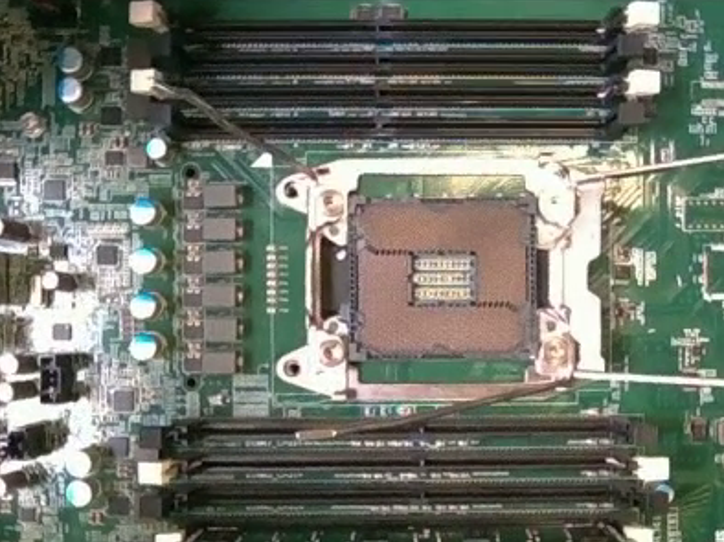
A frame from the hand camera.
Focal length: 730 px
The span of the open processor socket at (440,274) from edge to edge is 3.4 in.
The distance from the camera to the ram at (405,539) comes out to 8.8 in.
